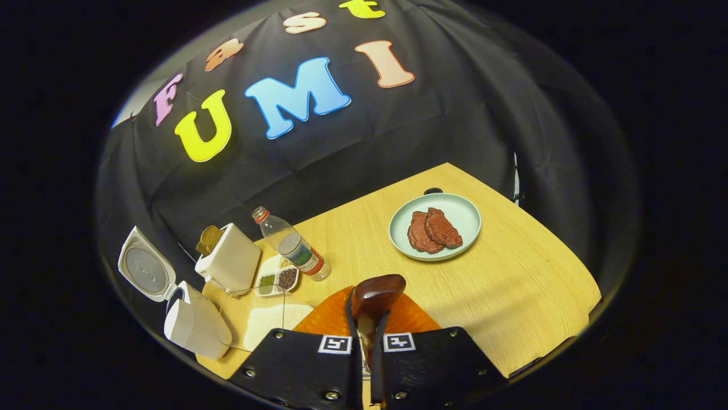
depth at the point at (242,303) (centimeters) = 35.1
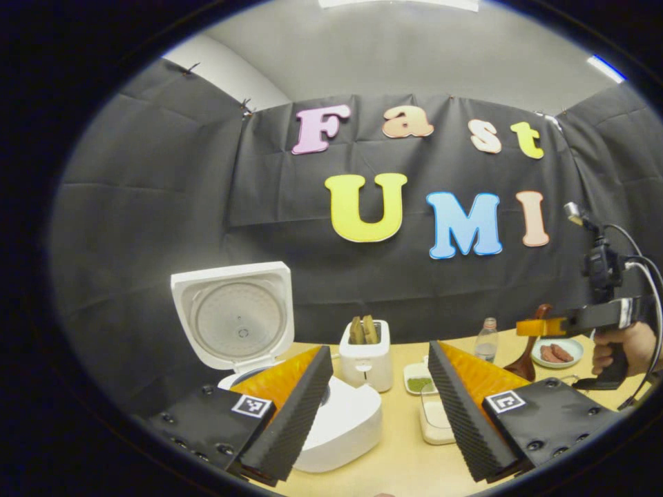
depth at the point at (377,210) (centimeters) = 91.6
